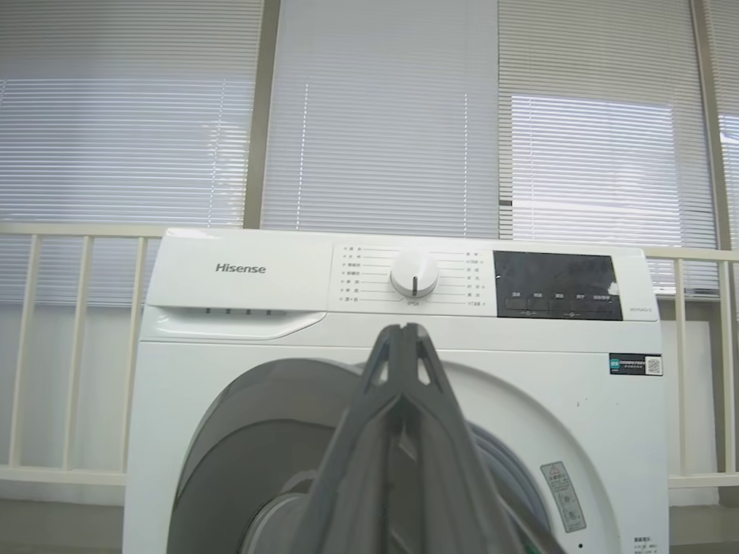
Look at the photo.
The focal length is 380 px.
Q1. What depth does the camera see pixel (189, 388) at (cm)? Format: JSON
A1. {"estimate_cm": 39.8}

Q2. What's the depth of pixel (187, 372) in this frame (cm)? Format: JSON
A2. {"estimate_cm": 40.1}

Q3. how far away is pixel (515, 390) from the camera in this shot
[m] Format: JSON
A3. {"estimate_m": 0.375}

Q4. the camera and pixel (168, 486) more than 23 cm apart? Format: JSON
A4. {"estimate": true}

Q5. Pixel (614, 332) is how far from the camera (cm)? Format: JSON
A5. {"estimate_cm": 37.1}

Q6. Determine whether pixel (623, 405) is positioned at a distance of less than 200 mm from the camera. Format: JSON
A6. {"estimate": false}

